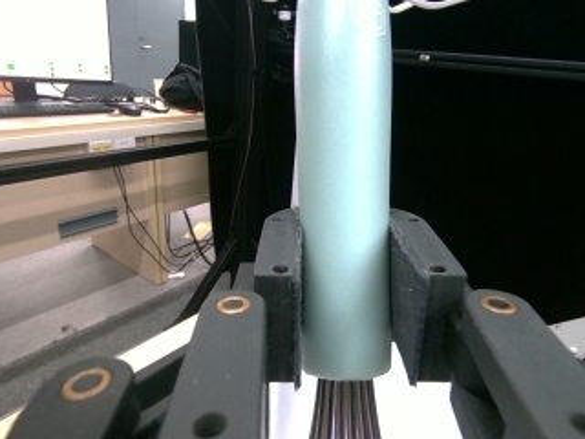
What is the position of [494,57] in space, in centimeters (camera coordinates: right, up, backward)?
(51.3, 41.0, -99.1)

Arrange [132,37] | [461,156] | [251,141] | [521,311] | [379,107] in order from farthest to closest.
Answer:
1. [132,37]
2. [251,141]
3. [461,156]
4. [379,107]
5. [521,311]

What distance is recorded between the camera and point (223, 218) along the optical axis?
5.314ft

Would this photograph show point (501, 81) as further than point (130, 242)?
No

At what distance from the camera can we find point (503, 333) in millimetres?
60

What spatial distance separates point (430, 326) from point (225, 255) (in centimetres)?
145.2

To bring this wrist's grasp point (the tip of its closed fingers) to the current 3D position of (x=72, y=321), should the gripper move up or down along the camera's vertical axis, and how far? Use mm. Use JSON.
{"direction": "down", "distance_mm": 387}

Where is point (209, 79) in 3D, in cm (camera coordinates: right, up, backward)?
(-28.6, 48.3, -137.4)

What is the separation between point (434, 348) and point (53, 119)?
5.356 feet

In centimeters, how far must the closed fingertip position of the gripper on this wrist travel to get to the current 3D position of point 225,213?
152.6

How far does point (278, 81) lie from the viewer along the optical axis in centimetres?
141.7

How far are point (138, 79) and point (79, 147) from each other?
3.829 metres

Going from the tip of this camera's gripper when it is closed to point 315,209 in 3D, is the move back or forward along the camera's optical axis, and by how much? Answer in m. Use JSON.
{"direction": "back", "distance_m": 0.021}

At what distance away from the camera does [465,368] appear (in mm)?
67

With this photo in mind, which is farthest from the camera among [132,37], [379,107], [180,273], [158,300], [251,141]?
[132,37]

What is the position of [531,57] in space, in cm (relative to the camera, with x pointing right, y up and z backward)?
(57.9, 39.2, -94.4)

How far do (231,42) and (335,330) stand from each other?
1.446 m

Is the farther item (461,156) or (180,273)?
(180,273)

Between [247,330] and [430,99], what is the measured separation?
1205 mm

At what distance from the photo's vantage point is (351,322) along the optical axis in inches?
3.48

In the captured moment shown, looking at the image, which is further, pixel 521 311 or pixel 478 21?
pixel 478 21

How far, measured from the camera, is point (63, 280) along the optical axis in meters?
1.792

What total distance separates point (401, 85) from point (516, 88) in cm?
31.7

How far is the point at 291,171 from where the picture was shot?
5.120 feet

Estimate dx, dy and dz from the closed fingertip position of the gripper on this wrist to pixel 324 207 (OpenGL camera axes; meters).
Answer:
(-0.004, 0.010, 0.023)

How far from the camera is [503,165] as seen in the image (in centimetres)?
105.9

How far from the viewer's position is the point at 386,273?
9.3 centimetres
